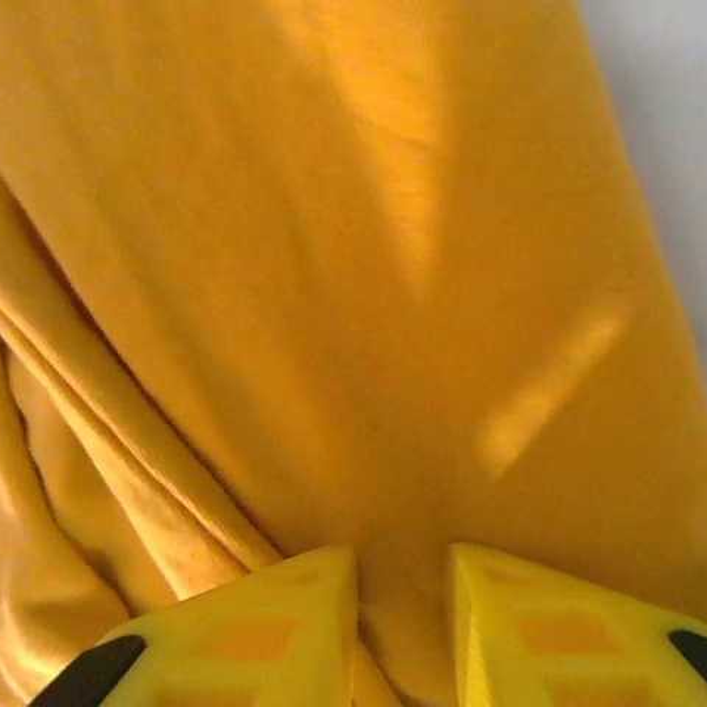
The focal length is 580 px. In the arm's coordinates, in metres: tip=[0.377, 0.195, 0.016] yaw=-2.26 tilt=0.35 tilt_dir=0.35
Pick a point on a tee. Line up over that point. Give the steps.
Tee: at (371, 265)
Going straight down, the gripper lands at: (403, 573)
Error right in the picture ≈ -0.005 m
Error up in the picture ≈ 0.049 m
Picture right, in the arm's axes = (cos(yaw), sin(yaw)) = (cos(-2.26), sin(-2.26)) = (-0.636, -0.772)
Picture up, in the arm's axes = (-sin(yaw), cos(yaw)) = (0.772, -0.636)
Move = error right · picture right + error up · picture up = -0.005 · (-0.636, -0.772) + 0.049 · (0.772, -0.636) = (0.041, -0.027) m
Goal = tip + move = (0.377, 0.195) + (0.041, -0.027) = (0.418, 0.168) m
Length of the move = √(0.041² + (-0.027)²) = 0.049 m
Lined up to begin with (within 0.02 m)? 0.049 ≥ 0.02, so no
